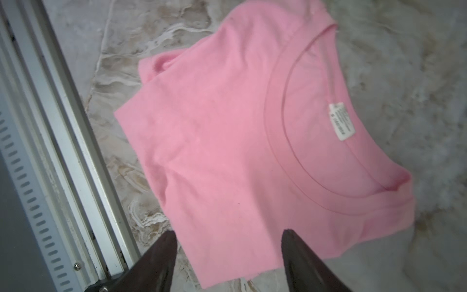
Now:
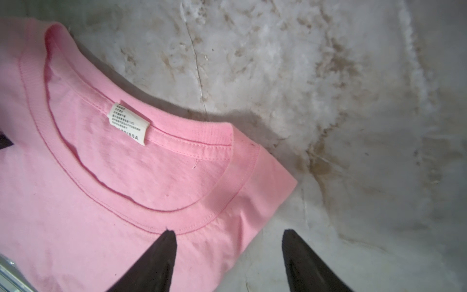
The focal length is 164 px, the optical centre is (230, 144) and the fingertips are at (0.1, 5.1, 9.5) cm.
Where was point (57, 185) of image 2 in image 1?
[240, 110]
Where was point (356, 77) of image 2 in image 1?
out of view
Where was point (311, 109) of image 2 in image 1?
[440, 194]
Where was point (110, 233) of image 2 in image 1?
[262, 173]
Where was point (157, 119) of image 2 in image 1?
[360, 134]
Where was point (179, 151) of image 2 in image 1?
[362, 162]
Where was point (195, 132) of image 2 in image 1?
[381, 160]
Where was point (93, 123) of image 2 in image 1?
[318, 100]
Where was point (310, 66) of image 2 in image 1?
[455, 174]
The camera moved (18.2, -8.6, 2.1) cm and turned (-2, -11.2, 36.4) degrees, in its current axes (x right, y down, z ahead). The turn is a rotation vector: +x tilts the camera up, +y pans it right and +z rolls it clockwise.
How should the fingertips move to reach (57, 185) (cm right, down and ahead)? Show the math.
Same point in image 1: (240, 110)
Lens distortion: small
Without the rotation = (240, 110) rotated by (2, 11.2, -36.4) degrees = (246, 94)
Parallax in x = 246 - 57 = 189 px
Pixels from centre = 246 - 230 = 16 px
Depth = (focal length * move right - pixels from centre * move ahead) / parallax = (164 * 18.2 - 16 * 2.1) / 189 = (2984.8 - 33.6) / 189 = 2951.2 / 189 = 15.6 cm
Right of the camera: about -16.6 cm
Down from the camera: about 3.6 cm
From the fingertips = (right, down, depth) - fingertips = (-16.6, 3.6, 15.6) - (0.1, 5.1, 9.5) = (-16.7, -1.5, 6.1) cm
Between the fingers? no
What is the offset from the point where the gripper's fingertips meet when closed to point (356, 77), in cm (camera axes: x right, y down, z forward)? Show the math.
Same point in image 1: out of view, so can't triangulate
Depth: about 9.6 cm
Right of the camera: about 7.5 cm
Down from the camera: about -3.7 cm
From the fingertips = (right, down, depth) - fingertips = (7.5, -3.7, 9.6) - (0.1, 5.1, 9.5) = (7.4, -8.8, 0.1) cm
Between the fingers? no
